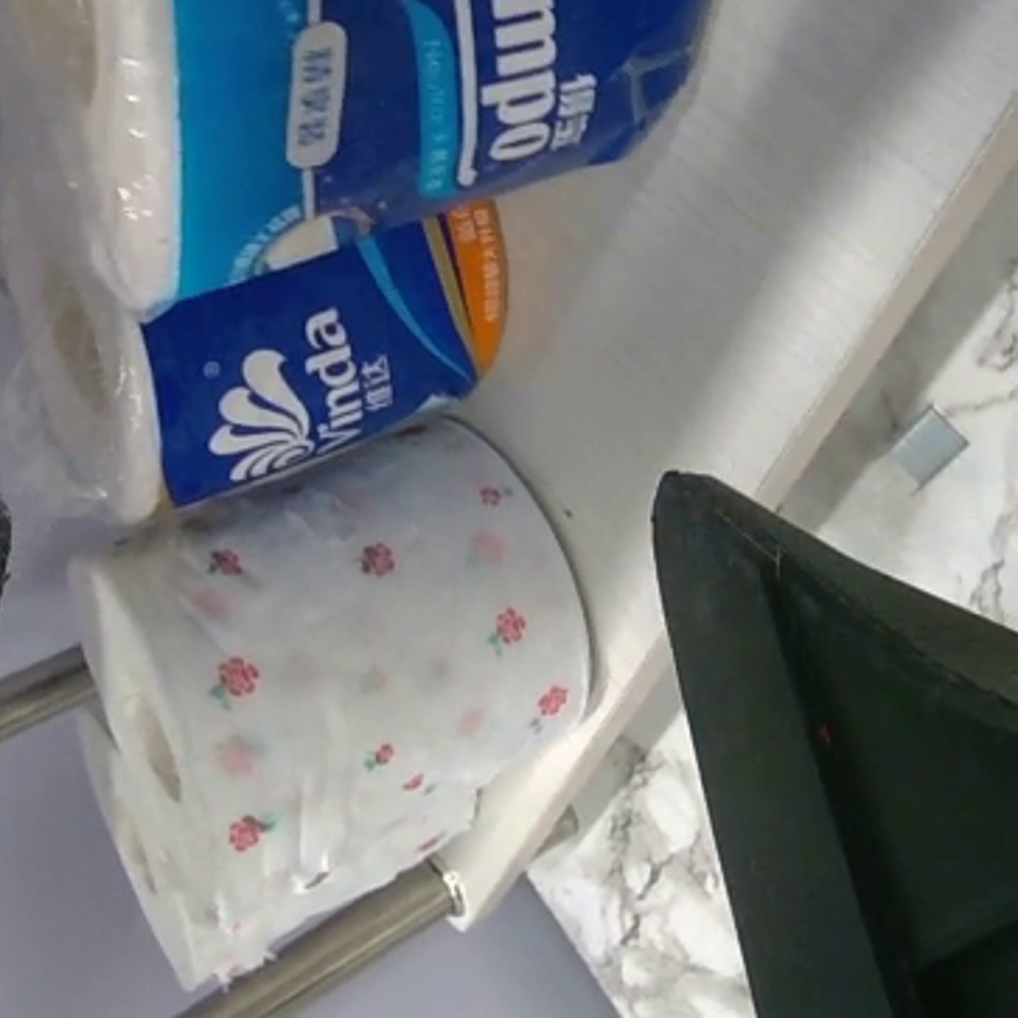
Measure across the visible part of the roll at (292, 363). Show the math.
True size ≈ 11.9 cm
Endpoints: (24, 337), (474, 381)
Apparent size = √((474 − 24)² + (381 − 337)²) = 452 px
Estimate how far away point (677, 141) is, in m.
0.223
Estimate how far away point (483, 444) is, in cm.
31.5
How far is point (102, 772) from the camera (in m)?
0.394
